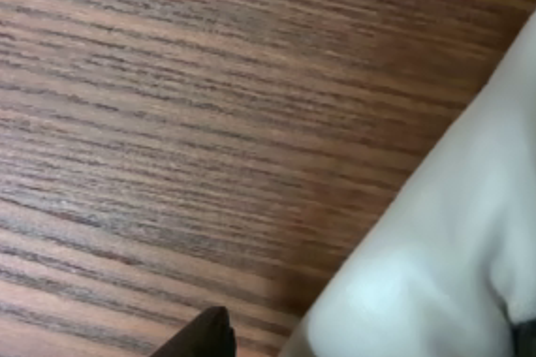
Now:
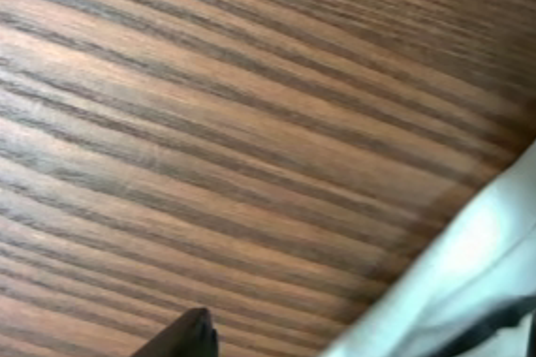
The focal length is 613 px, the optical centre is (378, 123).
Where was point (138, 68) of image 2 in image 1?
out of view
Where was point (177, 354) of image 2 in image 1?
on the gripper
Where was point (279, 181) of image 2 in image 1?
out of view
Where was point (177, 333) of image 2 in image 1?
on the gripper
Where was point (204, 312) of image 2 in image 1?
on the gripper
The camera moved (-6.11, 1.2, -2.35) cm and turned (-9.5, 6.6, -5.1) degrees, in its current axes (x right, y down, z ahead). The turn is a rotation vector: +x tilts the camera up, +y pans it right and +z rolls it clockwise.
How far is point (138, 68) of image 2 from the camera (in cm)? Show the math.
Same point in image 1: out of view, so can't triangulate
Depth ≈ 12.3 cm
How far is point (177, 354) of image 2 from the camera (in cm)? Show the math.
Same point in image 1: it moves with the camera, so can't triangulate
Depth ≈ 7.7 cm
